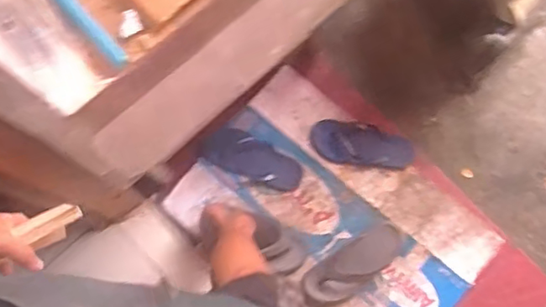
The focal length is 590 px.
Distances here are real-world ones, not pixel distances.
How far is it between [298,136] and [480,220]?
0.468 metres

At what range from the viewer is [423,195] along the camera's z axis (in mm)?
1363

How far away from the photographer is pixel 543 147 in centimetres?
144.7

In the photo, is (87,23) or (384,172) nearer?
(87,23)

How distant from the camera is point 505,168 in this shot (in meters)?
1.472

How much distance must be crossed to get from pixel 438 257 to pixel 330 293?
26.2cm

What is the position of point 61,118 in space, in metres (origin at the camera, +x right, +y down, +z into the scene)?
(-0.268, -0.044, 0.762)

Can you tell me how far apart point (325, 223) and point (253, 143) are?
25.8 centimetres

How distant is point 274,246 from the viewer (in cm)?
129.0

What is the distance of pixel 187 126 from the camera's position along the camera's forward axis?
1103 millimetres

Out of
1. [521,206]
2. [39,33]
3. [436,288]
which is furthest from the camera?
[521,206]

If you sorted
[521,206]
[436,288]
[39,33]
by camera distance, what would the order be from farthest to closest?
[521,206] → [436,288] → [39,33]

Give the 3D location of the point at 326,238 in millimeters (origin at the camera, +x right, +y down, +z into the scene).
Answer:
(124, 197, 1347)

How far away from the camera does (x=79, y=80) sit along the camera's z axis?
2.542ft

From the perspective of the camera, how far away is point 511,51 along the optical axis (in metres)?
1.485

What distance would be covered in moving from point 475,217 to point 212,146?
63.9 cm

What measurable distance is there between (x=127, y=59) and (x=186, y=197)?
61.8 cm

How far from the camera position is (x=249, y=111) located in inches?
55.72

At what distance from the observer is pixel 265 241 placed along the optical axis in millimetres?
1273

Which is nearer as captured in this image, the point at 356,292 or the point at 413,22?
the point at 356,292

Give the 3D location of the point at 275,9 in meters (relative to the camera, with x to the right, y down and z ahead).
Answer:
(0.006, -0.232, 0.950)

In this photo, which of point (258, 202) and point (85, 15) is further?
point (258, 202)

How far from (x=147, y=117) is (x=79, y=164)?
0.411 feet
